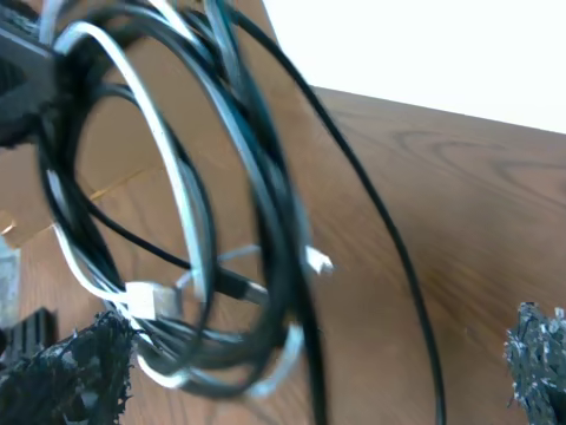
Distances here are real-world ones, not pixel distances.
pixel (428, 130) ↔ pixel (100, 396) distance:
65.8 cm
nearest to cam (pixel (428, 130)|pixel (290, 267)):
pixel (290, 267)
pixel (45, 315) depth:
62.6 cm
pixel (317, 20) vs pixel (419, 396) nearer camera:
pixel (419, 396)
